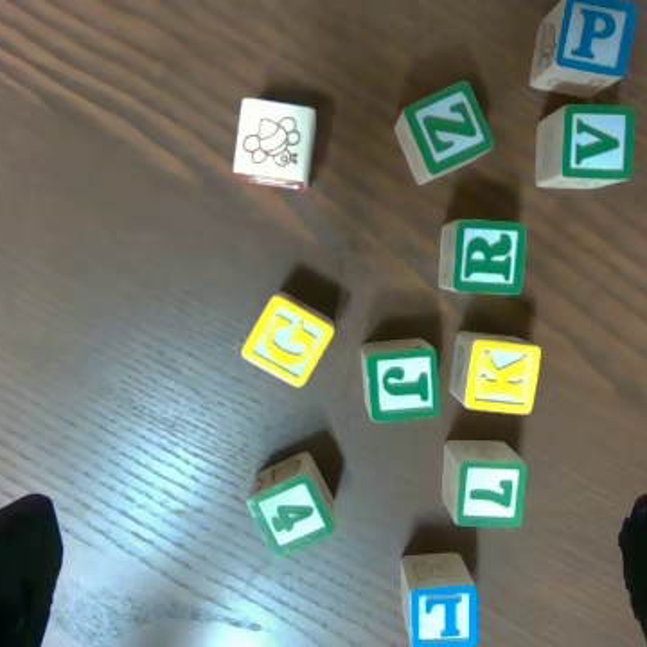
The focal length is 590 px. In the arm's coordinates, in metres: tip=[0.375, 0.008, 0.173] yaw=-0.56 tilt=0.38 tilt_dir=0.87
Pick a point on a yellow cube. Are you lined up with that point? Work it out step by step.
Yellow cube: pixel (290, 335)
Spot straight below the gripper: (313, 375)
Error right in the picture ≈ -0.010 m
Error up in the picture ≈ 0.016 m
Picture right, in the arm's axes = (cos(yaw), sin(yaw)) = (cos(-0.56), sin(-0.56)) = (0.847, -0.531)
Picture up, in the arm's axes = (-sin(yaw), cos(yaw)) = (0.531, 0.847)
Move = error right × picture right + error up × picture up = -0.010 × (0.847, -0.531) + 0.016 × (0.531, 0.847) = (0.000, 0.019) m
Goal = tip + move = (0.375, 0.008) + (0.000, 0.019) = (0.375, 0.027) m
Length of the move = √(0.000² + 0.019²) = 0.019 m
Lined up (within 0.02 m)? 0.019 < 0.02, so yes
